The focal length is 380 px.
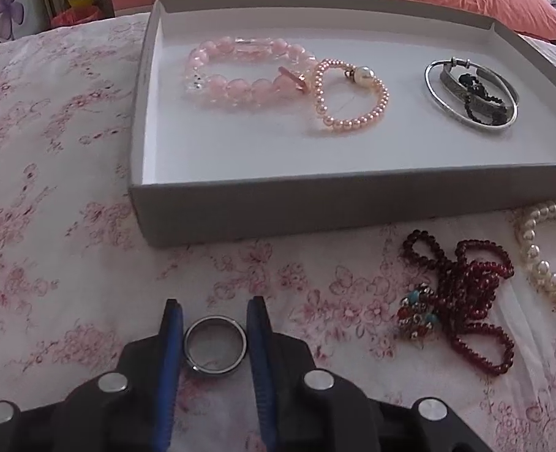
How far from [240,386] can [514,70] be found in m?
0.350

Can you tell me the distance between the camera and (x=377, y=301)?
0.137m

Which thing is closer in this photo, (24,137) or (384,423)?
(384,423)

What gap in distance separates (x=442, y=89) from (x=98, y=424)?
26.8cm

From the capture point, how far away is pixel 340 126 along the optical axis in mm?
193

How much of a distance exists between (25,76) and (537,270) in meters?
0.354

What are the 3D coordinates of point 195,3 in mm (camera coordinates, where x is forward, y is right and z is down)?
(246, -57, -169)

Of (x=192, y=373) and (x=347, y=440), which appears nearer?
(x=347, y=440)

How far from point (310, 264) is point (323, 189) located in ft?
0.102

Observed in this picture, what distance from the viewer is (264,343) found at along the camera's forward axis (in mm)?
93

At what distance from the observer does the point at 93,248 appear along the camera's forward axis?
0.140 meters

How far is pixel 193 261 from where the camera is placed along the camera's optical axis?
0.141m

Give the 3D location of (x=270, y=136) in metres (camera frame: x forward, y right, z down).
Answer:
(0.188, -0.003, -0.045)

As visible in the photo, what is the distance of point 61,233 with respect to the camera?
5.61 inches

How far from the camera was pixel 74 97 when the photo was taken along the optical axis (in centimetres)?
20.5

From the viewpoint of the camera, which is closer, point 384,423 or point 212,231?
point 384,423

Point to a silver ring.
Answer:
[215, 345]

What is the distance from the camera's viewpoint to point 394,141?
0.639 feet
